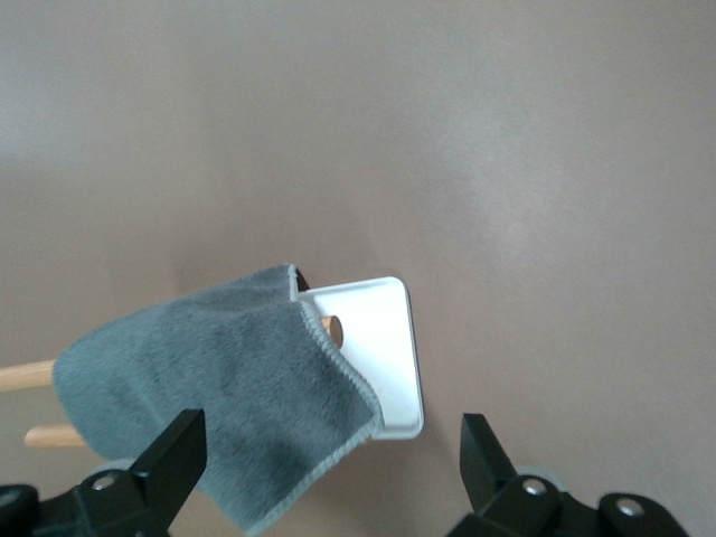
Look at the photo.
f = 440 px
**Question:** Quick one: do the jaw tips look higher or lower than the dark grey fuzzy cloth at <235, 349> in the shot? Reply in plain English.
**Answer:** In the shot, the jaw tips appear lower than the dark grey fuzzy cloth at <235, 349>.

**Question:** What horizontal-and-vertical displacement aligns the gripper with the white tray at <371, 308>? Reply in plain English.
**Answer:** The end effector points straight at the white tray at <371, 308> after shifting 17 mm right and 26 mm up.

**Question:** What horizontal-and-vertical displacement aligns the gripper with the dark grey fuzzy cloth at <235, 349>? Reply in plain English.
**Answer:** The end effector points straight at the dark grey fuzzy cloth at <235, 349> after shifting 45 mm left and 26 mm up.

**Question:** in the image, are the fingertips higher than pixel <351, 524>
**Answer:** Yes.

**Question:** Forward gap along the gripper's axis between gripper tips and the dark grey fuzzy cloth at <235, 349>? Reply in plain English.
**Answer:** Along where the gripper points, the separation between its tips and the dark grey fuzzy cloth at <235, 349> is 28 mm.

